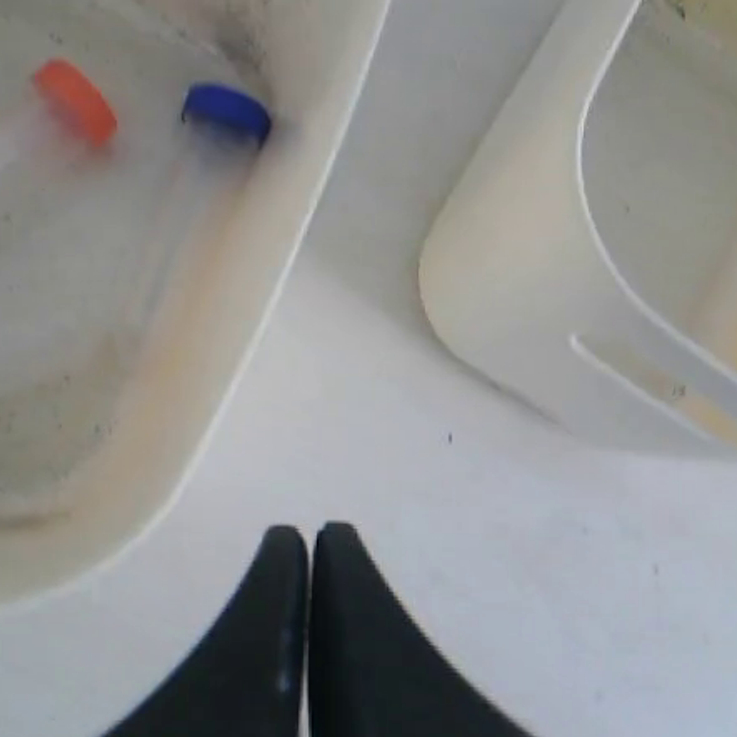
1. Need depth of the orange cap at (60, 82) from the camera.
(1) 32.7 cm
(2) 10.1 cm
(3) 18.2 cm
1
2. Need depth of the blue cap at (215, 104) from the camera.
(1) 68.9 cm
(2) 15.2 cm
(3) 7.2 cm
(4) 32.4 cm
4
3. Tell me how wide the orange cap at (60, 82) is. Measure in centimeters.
1.7 cm
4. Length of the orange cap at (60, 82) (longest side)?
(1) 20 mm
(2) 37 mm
2
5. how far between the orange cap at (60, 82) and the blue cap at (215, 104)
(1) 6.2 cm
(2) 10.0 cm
1
